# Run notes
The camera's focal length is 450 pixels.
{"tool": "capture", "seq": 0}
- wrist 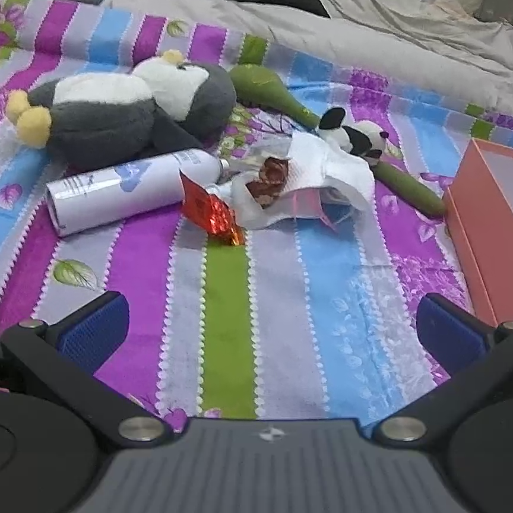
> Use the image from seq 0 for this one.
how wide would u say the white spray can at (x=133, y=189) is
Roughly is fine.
Approx. 6 cm.
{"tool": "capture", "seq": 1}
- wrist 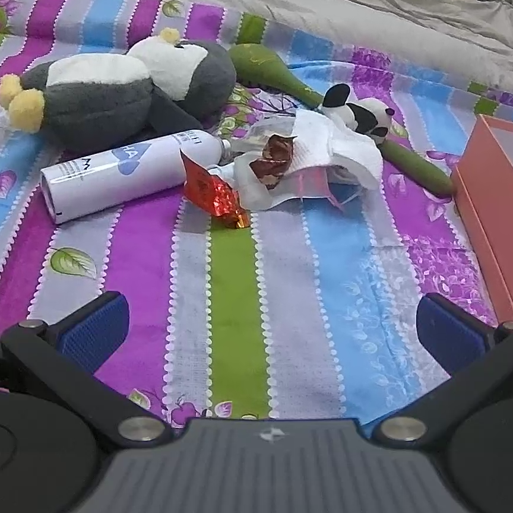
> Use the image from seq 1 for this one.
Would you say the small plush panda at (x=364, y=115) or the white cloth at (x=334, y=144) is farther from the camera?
The small plush panda.
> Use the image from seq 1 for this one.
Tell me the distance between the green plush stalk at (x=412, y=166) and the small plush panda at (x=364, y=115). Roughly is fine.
Approx. 10 cm.
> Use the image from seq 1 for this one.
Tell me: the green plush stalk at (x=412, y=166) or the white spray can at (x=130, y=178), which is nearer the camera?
The white spray can.
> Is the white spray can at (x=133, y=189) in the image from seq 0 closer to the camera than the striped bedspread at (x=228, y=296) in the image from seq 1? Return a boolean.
False
